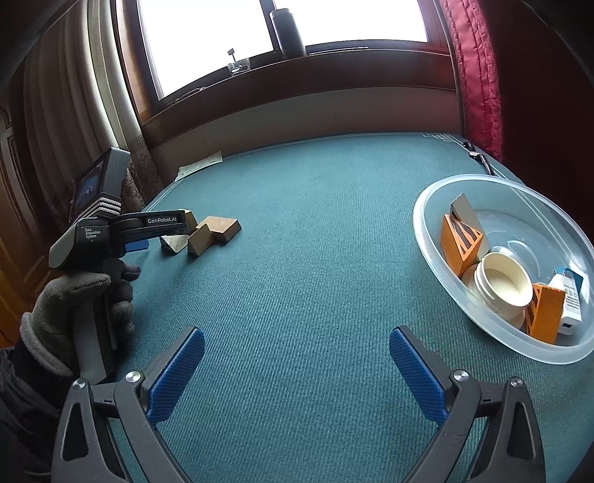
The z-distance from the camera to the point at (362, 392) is 116 mm.
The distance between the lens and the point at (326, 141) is 486 mm.
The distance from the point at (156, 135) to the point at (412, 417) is 960 mm.
